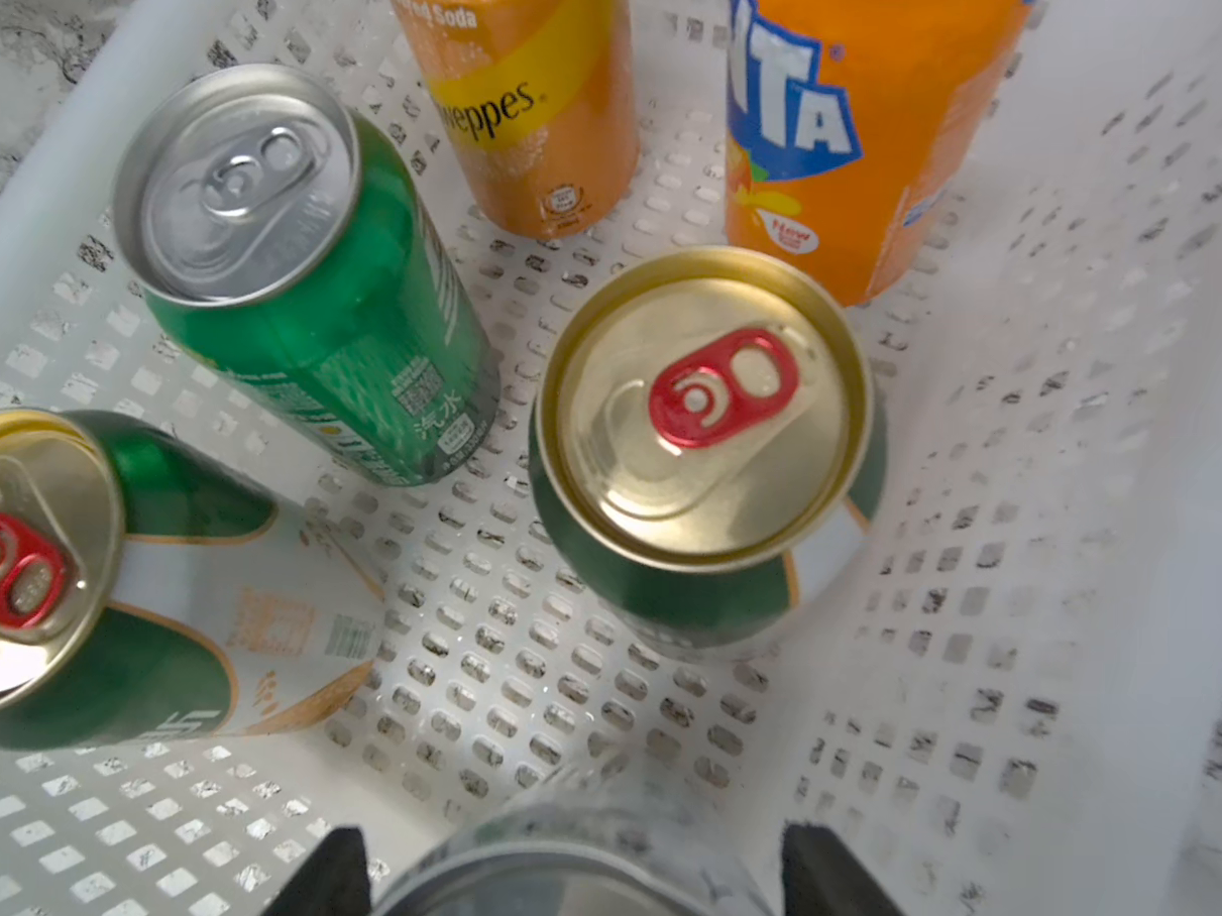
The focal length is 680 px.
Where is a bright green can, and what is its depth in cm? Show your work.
Pixel: (269, 221)
Edges: (234, 377), (406, 169)
Size in pixels = √((406 - 234)² + (377 - 169)²) = 270 px
Actual size ≈ 5.6 cm
Depth = focal length · actual size / size in pixels = 680 · 5.6 / 270 = 14.1 cm
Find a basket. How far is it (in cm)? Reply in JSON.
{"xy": [976, 712], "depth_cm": 13.8}
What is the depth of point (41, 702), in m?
0.119
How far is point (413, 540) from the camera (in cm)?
23.6
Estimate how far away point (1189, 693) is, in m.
0.102
